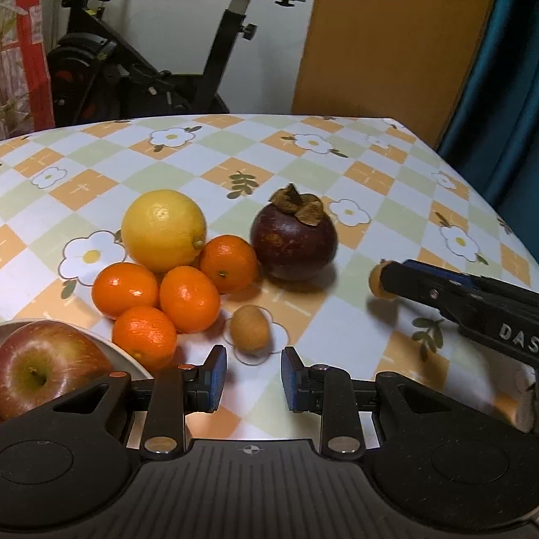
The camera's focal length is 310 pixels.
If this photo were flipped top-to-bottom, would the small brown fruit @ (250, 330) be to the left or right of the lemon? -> right
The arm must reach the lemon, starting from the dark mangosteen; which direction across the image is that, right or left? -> left
